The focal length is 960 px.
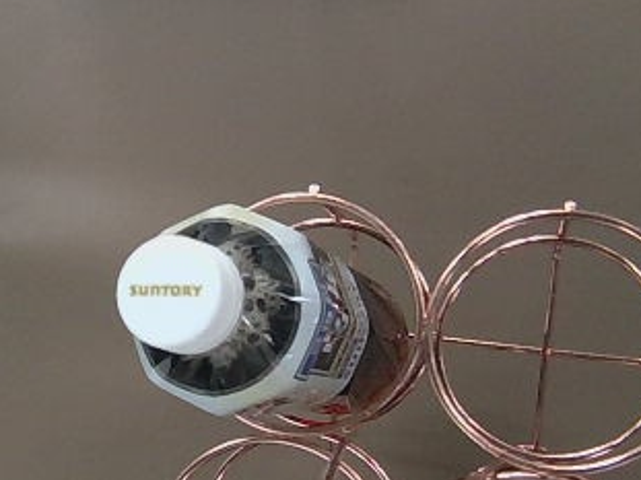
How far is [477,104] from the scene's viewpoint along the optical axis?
551 millimetres

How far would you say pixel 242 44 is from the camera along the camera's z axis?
56.3 centimetres

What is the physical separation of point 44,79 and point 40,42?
0.023 m

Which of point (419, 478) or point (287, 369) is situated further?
point (419, 478)

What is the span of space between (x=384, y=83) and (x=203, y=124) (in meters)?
0.105

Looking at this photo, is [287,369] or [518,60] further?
[518,60]

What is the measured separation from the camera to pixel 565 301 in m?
0.538

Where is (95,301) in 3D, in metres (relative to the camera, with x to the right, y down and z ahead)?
(-0.132, 0.036, 0.553)

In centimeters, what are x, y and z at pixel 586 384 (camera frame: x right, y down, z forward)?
(14.1, 7.8, 53.2)

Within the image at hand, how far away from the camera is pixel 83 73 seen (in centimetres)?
56.7

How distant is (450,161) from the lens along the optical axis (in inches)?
21.62

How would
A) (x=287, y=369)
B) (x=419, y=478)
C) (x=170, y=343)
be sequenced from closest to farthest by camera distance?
(x=170, y=343)
(x=287, y=369)
(x=419, y=478)

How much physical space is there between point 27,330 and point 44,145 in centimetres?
11.2

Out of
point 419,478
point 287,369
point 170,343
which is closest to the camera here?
point 170,343

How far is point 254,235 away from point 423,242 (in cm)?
28.1

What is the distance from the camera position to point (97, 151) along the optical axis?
22.12 inches

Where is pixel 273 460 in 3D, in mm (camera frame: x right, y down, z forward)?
(-26, 125, 539)

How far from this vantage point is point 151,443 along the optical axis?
54.3cm

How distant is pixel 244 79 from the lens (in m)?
0.561

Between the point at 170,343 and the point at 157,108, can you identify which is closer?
the point at 170,343

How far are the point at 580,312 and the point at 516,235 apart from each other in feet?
0.173

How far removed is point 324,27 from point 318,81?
0.101 feet

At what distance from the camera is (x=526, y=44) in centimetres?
55.3
